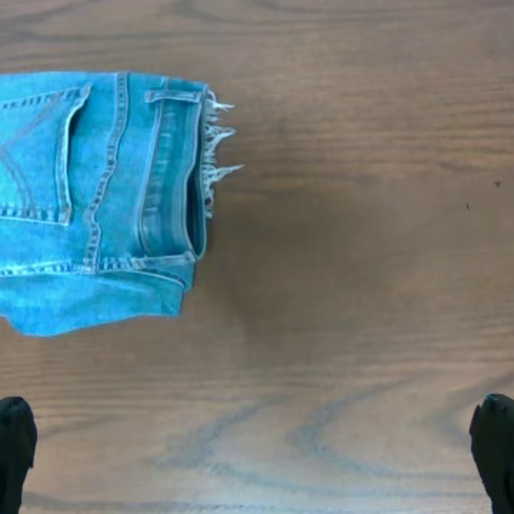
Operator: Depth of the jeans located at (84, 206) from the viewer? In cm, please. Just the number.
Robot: 39.2
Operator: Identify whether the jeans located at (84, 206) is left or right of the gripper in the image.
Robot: left
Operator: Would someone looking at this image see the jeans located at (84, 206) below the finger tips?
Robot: no
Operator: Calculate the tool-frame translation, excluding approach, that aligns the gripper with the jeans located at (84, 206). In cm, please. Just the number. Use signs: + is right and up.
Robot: -14.3, -6.2
